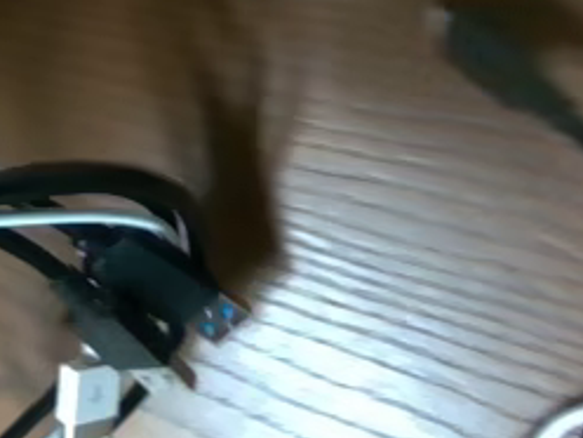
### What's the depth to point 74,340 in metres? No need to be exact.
0.21 m

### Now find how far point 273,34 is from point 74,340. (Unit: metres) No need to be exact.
0.10 m

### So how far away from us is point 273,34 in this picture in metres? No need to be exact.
0.17 m

